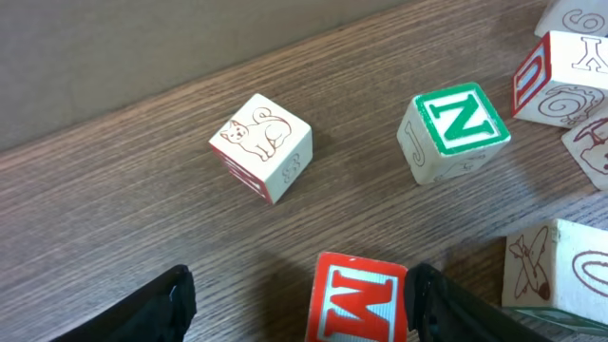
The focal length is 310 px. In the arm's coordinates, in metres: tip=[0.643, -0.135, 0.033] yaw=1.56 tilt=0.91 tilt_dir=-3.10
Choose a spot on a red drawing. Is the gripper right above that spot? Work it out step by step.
Red drawing: at (260, 137)
Spot straight below the gripper: (308, 291)
Gap right in the picture ~ -0.018 m
Gap up in the picture ~ 0.056 m
Picture right, in the arm's axes = (cos(yaw), sin(yaw)) = (cos(1.56), sin(1.56)) = (0.011, 1.000)
Picture up, in the arm's axes = (-sin(yaw), cos(yaw)) = (-1.000, 0.011)
Move = gap right * picture right + gap up * picture up = -0.018 * (0.011, 1.000) + 0.056 * (-1.000, 0.011) = (-0.056, -0.017) m
Target = tip + move = (0.643, -0.135) + (-0.056, -0.017) = (0.587, -0.152) m
Length of the move = sqrt((-0.056)**2 + (-0.017)**2) = 0.059 m
Lined up (within 0.02 m)? 0.059 >= 0.02, so no
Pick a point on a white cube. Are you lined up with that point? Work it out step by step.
White cube: at (556, 257)
Spot straight below the gripper: (308, 291)
Gap right in the picture ~ 0.083 m
Gap up in the picture ~ 0.008 m
Picture right, in the arm's axes = (cos(yaw), sin(yaw)) = (cos(1.56), sin(1.56)) = (0.011, 1.000)
Picture up, in the arm's axes = (-sin(yaw), cos(yaw)) = (-1.000, 0.011)
Move = gap right * picture right + gap up * picture up = 0.083 * (0.011, 1.000) + 0.008 * (-1.000, 0.011) = (-0.007, 0.083) m
Target = tip + move = (0.643, -0.135) + (-0.007, 0.083) = (0.636, -0.052) m
Length of the move = sqrt((-0.007)**2 + 0.083**2) = 0.083 m
Lined up (within 0.02 m)? 0.083 >= 0.02, so no
